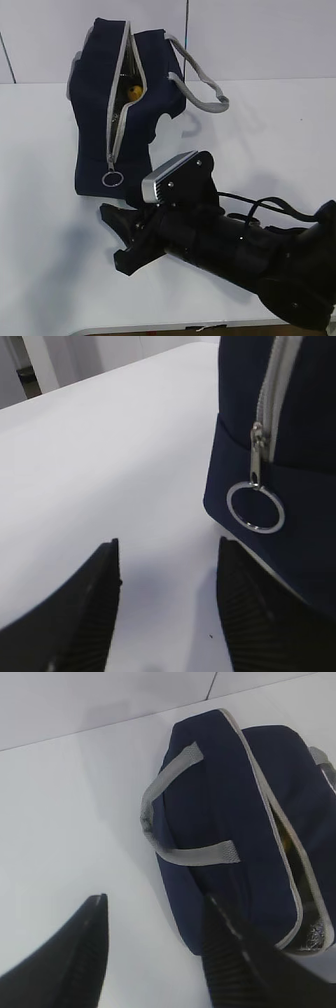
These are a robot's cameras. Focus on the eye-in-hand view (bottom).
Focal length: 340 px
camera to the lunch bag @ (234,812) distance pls As far as I can tell, the lunch bag @ (234,812) is 27.0 centimetres from the camera.
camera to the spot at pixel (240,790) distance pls As far as I can tell, the spot at pixel (240,790) is 27.0 centimetres from the camera.
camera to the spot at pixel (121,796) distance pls As far as I can tell, the spot at pixel (121,796) is 51.8 centimetres from the camera.
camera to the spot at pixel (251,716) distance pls As far as I can tell, the spot at pixel (251,716) is 60.4 centimetres from the camera.
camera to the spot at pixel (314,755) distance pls As far as I can tell, the spot at pixel (314,755) is 35.0 centimetres from the camera.
